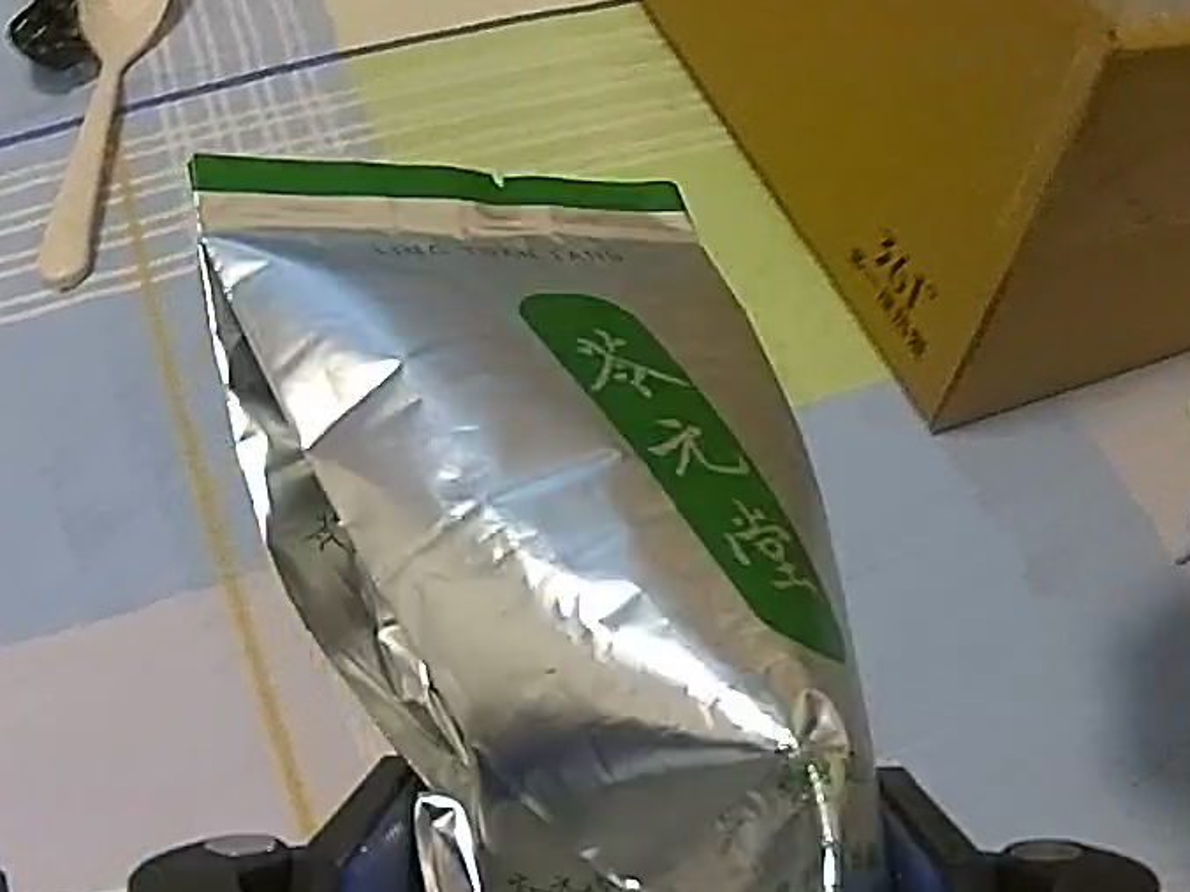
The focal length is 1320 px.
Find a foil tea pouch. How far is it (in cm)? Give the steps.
Pixel: (504, 410)
Opposite edges: (355, 690), (829, 569)
Size in the image = √((829 − 355)² + (690 − 569)²) = 489 px
Physical size ≈ 5.2 cm
Distance = focal length × physical size ÷ size in the image = 1320 × 5.2 ÷ 489 = 14.0 cm
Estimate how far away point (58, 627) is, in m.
0.27
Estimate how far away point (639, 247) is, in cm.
17.2
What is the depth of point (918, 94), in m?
0.29
